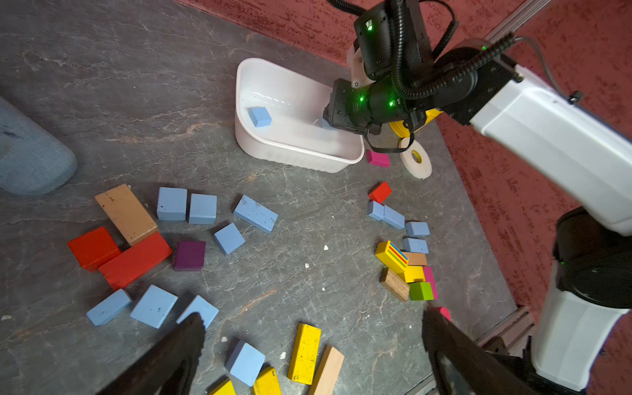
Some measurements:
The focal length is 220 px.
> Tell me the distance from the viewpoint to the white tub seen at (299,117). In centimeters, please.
46.6 cm.
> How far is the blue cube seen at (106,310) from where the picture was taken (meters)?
0.206 m.
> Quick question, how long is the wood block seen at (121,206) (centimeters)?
6.2 cm.
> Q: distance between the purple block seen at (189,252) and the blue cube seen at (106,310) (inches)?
3.2 in.
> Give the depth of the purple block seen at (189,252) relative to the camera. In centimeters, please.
25.7 cm.
